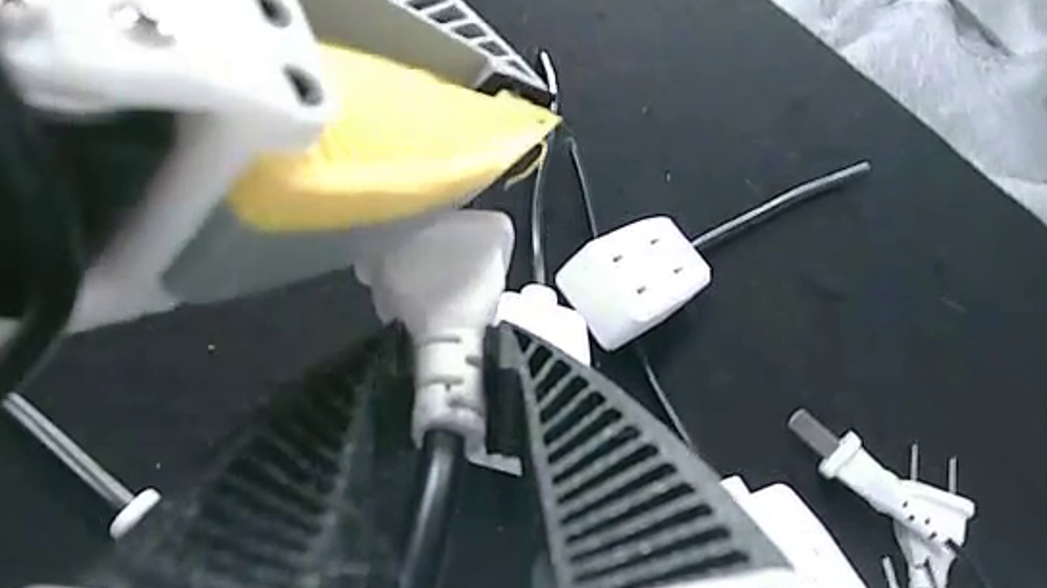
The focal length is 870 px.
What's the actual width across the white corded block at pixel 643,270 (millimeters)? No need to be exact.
31 millimetres
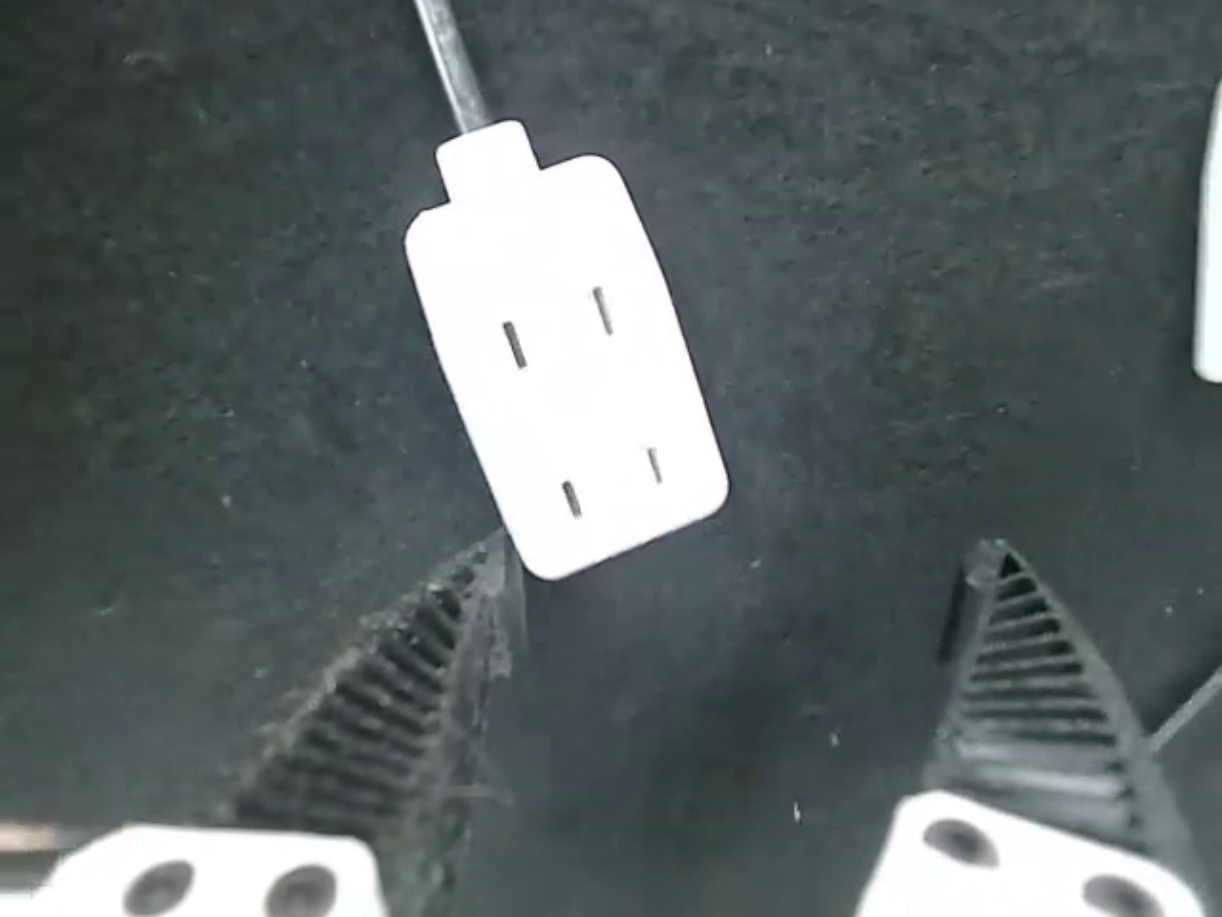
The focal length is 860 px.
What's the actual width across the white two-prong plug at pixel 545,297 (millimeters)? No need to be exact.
31 millimetres
